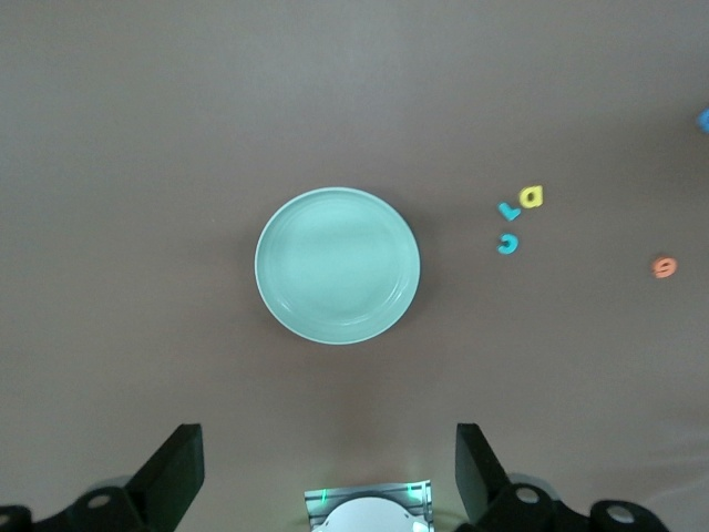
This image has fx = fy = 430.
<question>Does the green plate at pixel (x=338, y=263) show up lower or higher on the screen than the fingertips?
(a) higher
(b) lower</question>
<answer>a</answer>
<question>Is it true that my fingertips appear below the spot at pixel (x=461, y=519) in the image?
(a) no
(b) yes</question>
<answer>a</answer>
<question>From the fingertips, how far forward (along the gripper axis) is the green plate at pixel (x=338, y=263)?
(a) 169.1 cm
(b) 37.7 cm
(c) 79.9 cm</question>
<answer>b</answer>
